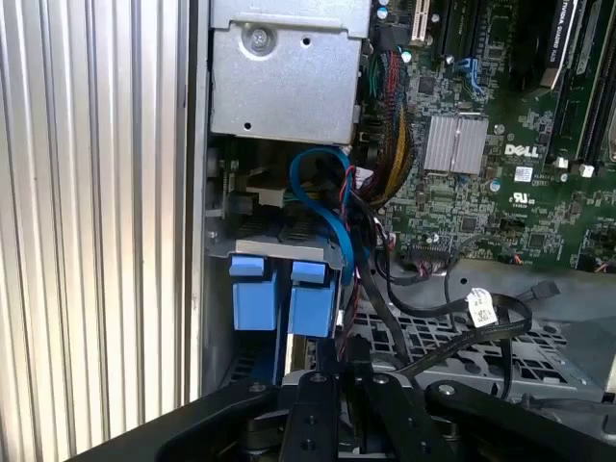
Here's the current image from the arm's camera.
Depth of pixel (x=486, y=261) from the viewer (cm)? Around 33.0 centimeters
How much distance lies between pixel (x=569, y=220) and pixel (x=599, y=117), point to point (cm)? Around 8.0 centimeters
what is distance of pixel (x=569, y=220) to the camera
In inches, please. Around 12.0 inches
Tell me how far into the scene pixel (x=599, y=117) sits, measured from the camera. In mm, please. Around 276 millimeters
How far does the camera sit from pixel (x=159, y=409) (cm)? Around 39.9 centimeters
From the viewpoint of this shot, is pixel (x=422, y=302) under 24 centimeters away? No
